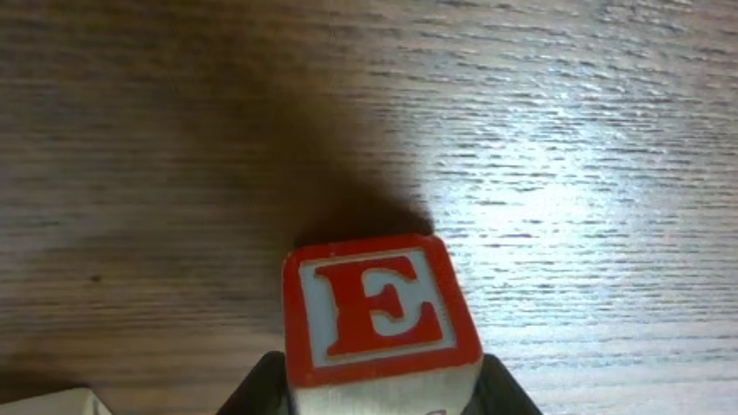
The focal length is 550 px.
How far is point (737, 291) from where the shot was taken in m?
0.14

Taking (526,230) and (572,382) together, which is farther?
(572,382)

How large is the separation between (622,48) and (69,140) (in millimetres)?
88

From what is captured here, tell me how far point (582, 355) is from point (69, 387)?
0.396 feet

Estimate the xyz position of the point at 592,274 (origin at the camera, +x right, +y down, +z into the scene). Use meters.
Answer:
(0.050, 0.015, 0.122)

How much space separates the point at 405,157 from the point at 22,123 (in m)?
0.06

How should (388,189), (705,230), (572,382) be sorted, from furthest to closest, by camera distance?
(572,382) > (705,230) > (388,189)

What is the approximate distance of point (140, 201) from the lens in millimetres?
90

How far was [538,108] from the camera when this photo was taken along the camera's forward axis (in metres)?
0.09

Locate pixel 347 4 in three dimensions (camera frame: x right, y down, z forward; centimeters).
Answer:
(-0.3, -2.9, 7.6)

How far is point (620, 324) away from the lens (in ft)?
0.45

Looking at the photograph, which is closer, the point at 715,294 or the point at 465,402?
the point at 465,402

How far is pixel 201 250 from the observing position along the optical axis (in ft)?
0.33

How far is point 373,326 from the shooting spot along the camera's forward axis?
0.279 feet

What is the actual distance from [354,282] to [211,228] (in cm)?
2.7

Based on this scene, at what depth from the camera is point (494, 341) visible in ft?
0.43

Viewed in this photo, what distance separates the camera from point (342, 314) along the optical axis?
0.283ft

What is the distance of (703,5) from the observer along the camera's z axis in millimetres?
85

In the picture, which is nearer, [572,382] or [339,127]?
[339,127]

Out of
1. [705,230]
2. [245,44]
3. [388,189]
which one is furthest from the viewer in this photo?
[705,230]

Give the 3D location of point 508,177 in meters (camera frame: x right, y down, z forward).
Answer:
(0.026, -0.006, 0.100)

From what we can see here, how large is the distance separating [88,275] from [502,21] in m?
0.08
